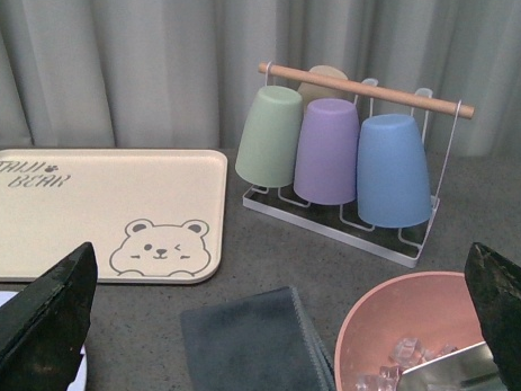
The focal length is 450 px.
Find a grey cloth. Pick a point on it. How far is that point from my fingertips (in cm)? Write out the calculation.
Where the fingertips would meet: at (271, 253), depth ~ 10.0 cm
Grey cloth: at (259, 361), depth ~ 39.4 cm
Forward = object depth - fingertip depth = 39.4 - 10.0 = 29.4 cm
Right of the fingertips ~ 1.3 cm
Down from the fingertips ~ 16.1 cm
Distance = sqrt(forward**2 + right**2 + down**2) = sqrt(29.4**2 + 1.3**2 + 16.1**2) = 33.5 cm
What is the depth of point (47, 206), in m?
0.611
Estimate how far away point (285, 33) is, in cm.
65.7
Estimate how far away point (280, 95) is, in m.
0.524
